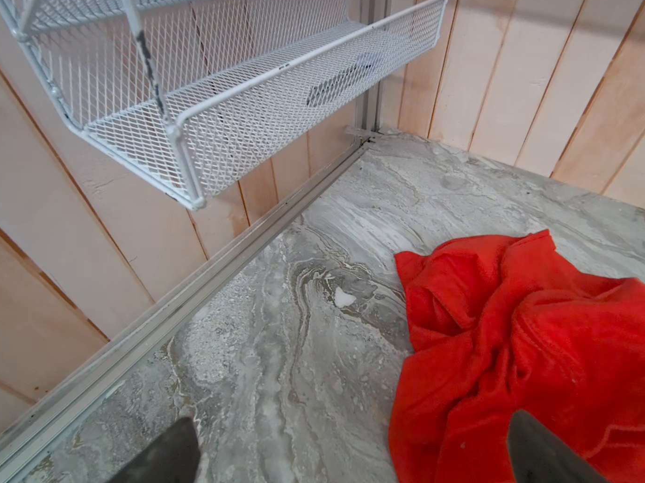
Estimate the distance between the camera and the surface at (188, 333).
A) 15.1 cm
B) 27.3 cm
C) 88.7 cm
D) 49.2 cm
Answer:
B
The surface at (274, 45) is how far from the surface at (188, 333)?
A) 26.6 cm
B) 44.3 cm
Answer:
A
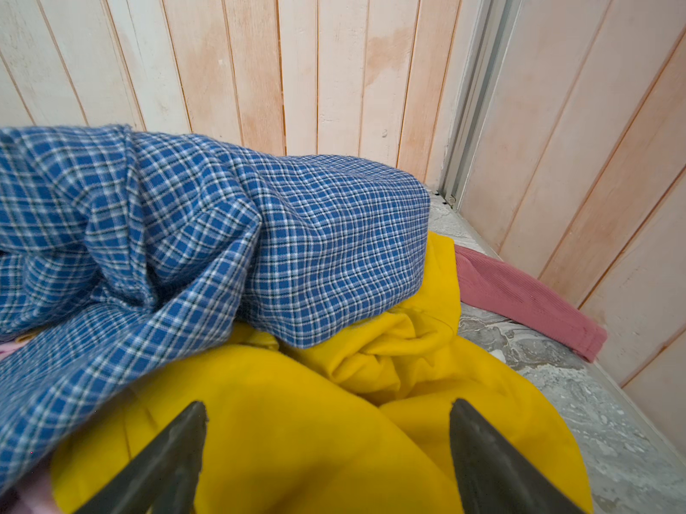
Estimate the distance between the camera and the blue checked shirt seen at (185, 232).
A) 11.1 cm
B) 6.7 cm
C) 18.6 cm
Answer:
A
The mustard-yellow cloth seen at (290, 446) is how far from the blue checked shirt seen at (185, 232)?
A) 17.2 cm
B) 8.8 cm
C) 33.6 cm
Answer:
B
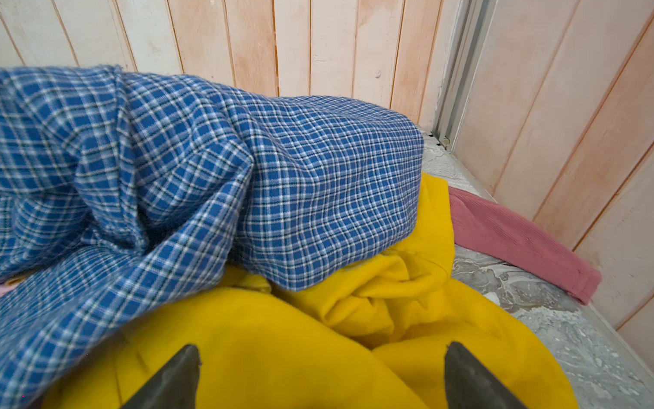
Estimate the distance between the camera and the surface at (71, 316).
A) 1.8 cm
B) 4.0 cm
C) 8.7 cm
D) 19.0 cm
Answer:
C
The dusty-rose cloth seen at (518, 240) is how far from the blue checked shirt seen at (151, 173)?
A) 29.2 cm
B) 20.7 cm
C) 41.3 cm
D) 14.6 cm
Answer:
A
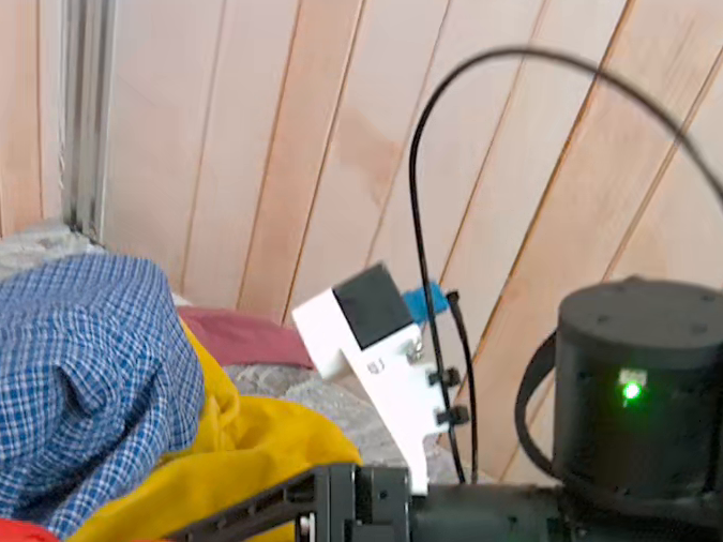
Estimate the distance between the camera and the surface at (600, 76).
A) 54.0 cm
B) 236.0 cm
C) 112.9 cm
Answer:
A
The surface at (664, 360) is how far from the surface at (240, 167)?
A) 98.6 cm
B) 52.4 cm
Answer:
B
